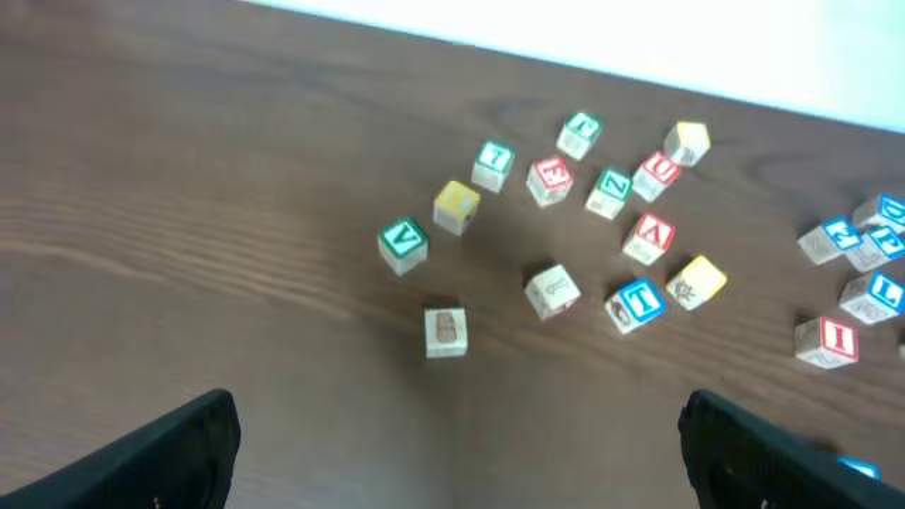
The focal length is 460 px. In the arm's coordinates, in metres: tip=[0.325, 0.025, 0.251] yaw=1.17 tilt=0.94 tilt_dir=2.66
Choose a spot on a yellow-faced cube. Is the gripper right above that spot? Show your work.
Yellow-faced cube: at (457, 200)
Spot straight below the gripper: (411, 471)
Gap right in the image ≈ 0.027 m
Gap up in the image ≈ 0.211 m
Image right, in the arm's axes = (cos(yaw), sin(yaw)) = (cos(1.17), sin(1.17)) = (0.390, 0.921)
Image up, in the arm's axes = (-sin(yaw), cos(yaw)) = (-0.921, 0.390)
Move = gap right × image right + gap up × image up = 0.027 × (0.390, 0.921) + 0.211 × (-0.921, 0.390) = (-0.184, 0.107) m
Goal = tip + move = (0.325, 0.025) + (-0.184, 0.107) = (0.141, 0.132) m
Distance to move = √((-0.184)² + 0.107²) = 0.213 m
Lined up (within 0.02 m)? 0.213 ≥ 0.02, so no
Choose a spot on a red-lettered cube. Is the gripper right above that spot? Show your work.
Red-lettered cube: at (552, 181)
Spot straight below the gripper: (411, 471)
Gap right in the image ≈ 0.112 m
Gap up in the image ≈ 0.238 m
Image right, in the arm's axes = (cos(yaw), sin(yaw)) = (cos(1.17), sin(1.17)) = (0.390, 0.921)
Image up, in the arm's axes = (-sin(yaw), cos(yaw)) = (-0.921, 0.390)
Move = gap right × image right + gap up × image up = 0.112 × (0.390, 0.921) + 0.238 × (-0.921, 0.390) = (-0.176, 0.196) m
Goal = tip + move = (0.325, 0.025) + (-0.176, 0.196) = (0.149, 0.221) m
Distance to move = √((-0.176)² + 0.196²) = 0.263 m
Lined up (within 0.02 m)? 0.263 ≥ 0.02, so no
